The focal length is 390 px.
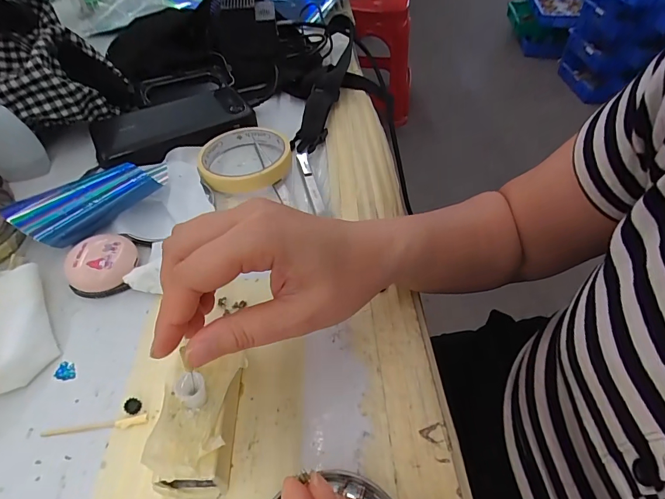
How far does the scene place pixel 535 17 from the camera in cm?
223.6

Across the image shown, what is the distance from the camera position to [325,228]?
0.654 ft

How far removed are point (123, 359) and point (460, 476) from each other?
219 mm

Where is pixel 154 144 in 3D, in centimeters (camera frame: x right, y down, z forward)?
(-16.9, -10.0, 37.2)

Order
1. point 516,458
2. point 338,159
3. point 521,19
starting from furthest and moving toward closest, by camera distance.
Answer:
point 521,19 > point 338,159 > point 516,458

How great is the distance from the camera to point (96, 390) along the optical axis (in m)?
0.244

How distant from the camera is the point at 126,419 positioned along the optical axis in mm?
230

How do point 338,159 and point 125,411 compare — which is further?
point 338,159

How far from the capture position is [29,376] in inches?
9.69

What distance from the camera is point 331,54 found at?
1.757 feet

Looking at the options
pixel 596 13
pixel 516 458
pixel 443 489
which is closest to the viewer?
pixel 443 489

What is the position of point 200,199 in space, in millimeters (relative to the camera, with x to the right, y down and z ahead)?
(-116, -44, 345)

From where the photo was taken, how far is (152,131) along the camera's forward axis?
379 millimetres

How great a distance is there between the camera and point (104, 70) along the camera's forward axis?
426 mm

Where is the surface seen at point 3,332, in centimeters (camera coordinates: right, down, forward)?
(-21.0, 5.3, 24.9)

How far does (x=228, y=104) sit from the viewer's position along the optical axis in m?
0.411

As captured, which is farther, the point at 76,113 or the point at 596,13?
the point at 596,13

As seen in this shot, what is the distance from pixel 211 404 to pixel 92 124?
34.5 cm

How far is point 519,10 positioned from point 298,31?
2.326m

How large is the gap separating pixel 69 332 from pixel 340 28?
49.4cm

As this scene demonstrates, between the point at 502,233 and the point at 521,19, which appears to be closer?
the point at 502,233

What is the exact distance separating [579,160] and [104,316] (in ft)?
1.132

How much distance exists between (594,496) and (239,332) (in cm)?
26.5
